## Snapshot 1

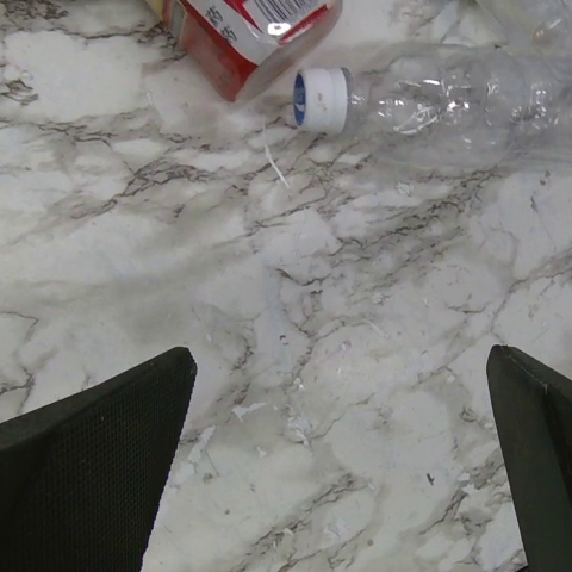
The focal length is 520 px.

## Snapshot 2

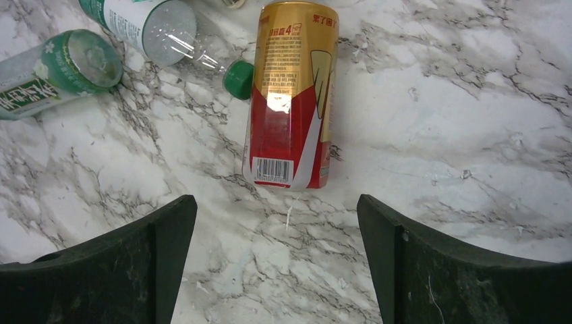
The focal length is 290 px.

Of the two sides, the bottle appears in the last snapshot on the left.
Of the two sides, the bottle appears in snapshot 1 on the right.
